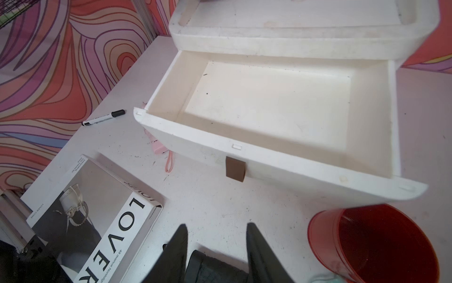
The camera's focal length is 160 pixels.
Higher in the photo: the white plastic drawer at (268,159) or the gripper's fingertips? The white plastic drawer at (268,159)
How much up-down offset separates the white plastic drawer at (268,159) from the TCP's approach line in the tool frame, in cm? 1.0 cm up
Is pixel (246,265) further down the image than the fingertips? Yes
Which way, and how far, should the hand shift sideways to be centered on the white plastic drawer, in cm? 4.5 cm right
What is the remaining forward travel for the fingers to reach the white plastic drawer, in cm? About 5.9 cm
